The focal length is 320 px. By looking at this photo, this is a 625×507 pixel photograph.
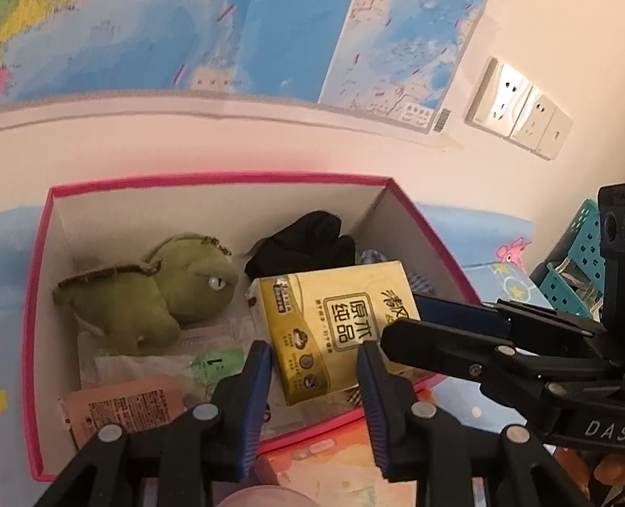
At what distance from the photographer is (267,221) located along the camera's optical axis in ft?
0.86

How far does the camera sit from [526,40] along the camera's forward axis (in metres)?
0.24

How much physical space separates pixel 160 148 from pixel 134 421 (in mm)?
197

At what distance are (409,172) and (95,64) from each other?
32.1 cm

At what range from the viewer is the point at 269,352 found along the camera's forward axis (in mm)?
104

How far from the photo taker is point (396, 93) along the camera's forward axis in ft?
0.87

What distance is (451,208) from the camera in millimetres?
400

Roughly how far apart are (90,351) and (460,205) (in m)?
0.45

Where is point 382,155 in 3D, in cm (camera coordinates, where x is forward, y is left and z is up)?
(31.3, -7.1, 10.0)

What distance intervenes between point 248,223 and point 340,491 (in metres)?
0.20

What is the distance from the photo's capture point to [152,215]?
0.686 feet

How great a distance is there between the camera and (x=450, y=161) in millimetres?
349

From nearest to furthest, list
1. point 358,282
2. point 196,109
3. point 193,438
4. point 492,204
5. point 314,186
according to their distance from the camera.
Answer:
point 193,438 < point 358,282 < point 196,109 < point 314,186 < point 492,204

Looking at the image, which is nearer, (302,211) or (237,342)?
(237,342)

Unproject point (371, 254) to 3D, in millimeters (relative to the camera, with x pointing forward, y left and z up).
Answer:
(272, -50, 0)

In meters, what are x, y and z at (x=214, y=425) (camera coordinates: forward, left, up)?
(0.063, 0.022, -0.039)

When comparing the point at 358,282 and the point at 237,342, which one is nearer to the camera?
the point at 358,282

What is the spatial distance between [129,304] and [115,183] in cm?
8.0

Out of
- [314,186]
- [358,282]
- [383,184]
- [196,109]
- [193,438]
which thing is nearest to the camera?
[193,438]

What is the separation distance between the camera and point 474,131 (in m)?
0.33

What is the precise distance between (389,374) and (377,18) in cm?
25.7

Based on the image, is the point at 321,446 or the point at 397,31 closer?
the point at 321,446

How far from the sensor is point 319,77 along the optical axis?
0.23m
